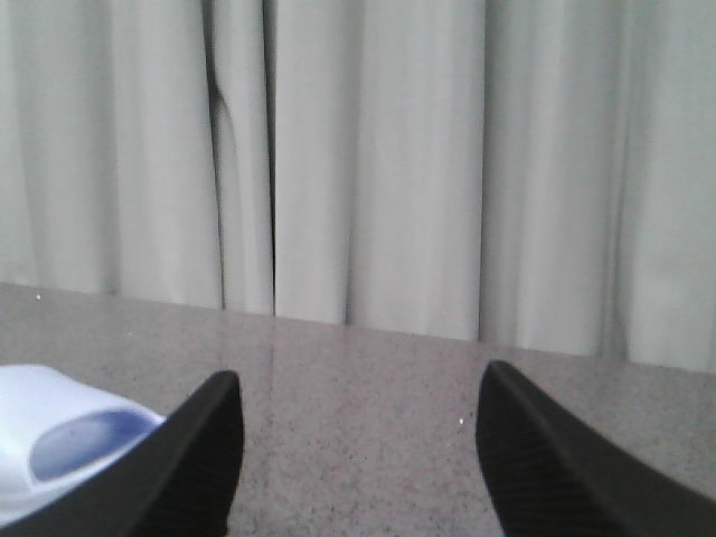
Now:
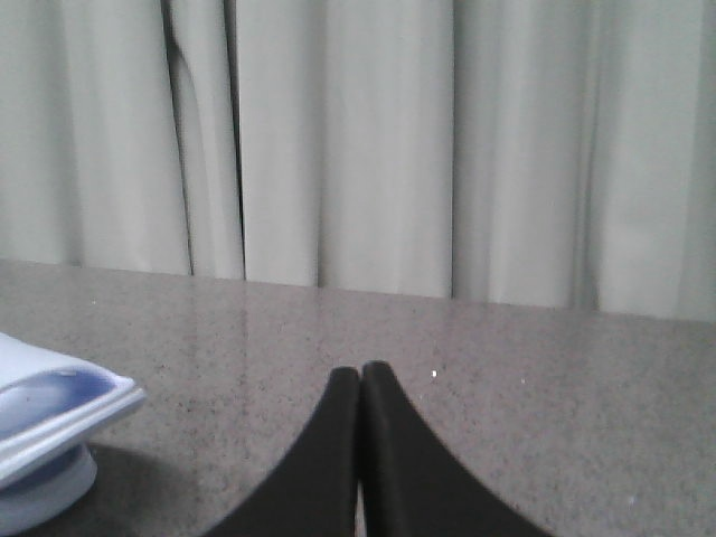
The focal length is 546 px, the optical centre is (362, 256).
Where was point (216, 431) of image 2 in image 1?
[246, 471]
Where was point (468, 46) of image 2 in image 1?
[500, 97]
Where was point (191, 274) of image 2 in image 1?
[223, 308]
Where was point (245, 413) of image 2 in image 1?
[274, 454]
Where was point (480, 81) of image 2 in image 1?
[511, 130]
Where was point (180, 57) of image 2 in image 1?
[220, 98]
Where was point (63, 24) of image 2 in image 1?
[114, 66]
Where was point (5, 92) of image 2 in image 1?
[56, 129]
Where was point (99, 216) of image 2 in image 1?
[137, 248]
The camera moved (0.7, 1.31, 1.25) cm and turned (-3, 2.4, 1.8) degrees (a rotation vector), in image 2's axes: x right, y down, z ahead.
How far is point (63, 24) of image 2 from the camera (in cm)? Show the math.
Same point in image 1: (114, 66)
Lens distortion: small
Corrected for the turn = (114, 66) rotated by (3, -2.4, -1.8) degrees = (74, 38)
Disparity in y = 38 - 24 = 14 px
Pixels from centre = 38 - 256 = -218 px
Depth = (focal length * move down - pixels from centre * move ahead) / disparity = (546 * 1.31 - (-218) * 1.25) / 14 = (715.26 - (-272.5)) / 14 = 987.76 / 14 = 70.6 cm
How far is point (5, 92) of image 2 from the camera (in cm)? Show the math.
Same point in image 1: (56, 129)
Lens distortion: small
Corrected for the turn = (56, 129) rotated by (3, -2.4, -1.8) degrees = (16, 105)
Disparity in y = 105 - 92 = 13 px
Pixels from centre = 105 - 256 = -151 px
Depth = (focal length * move down - pixels from centre * move ahead) / disparity = (546 * 1.31 - (-151) * 1.25) / 13 = (715.26 - (-188.75)) / 13 = 904.01 / 13 = 69.5 cm
